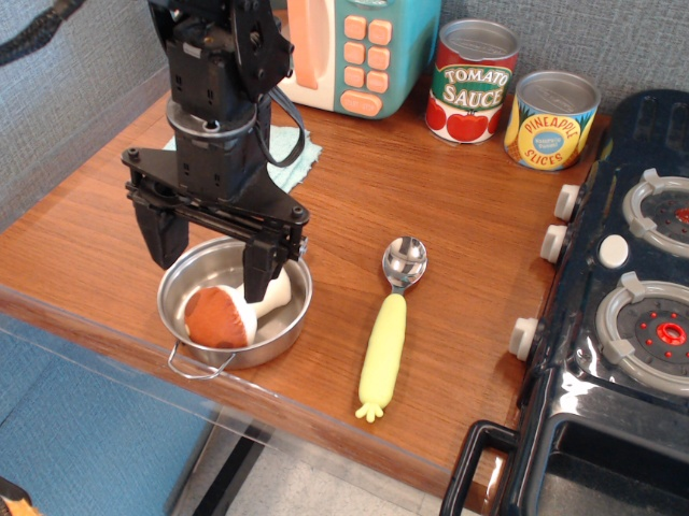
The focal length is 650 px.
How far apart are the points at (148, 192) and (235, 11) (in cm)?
12.6
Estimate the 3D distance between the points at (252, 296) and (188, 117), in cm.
10.7
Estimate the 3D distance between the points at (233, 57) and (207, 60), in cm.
1.1
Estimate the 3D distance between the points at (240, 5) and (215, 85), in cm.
3.9
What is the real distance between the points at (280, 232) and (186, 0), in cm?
13.0
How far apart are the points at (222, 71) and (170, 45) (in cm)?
2.5
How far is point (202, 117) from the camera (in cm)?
28.6
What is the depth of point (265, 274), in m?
0.33
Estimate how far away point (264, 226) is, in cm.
32.5
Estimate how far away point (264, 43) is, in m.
0.27
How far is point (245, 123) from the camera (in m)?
0.29
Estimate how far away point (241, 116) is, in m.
0.29
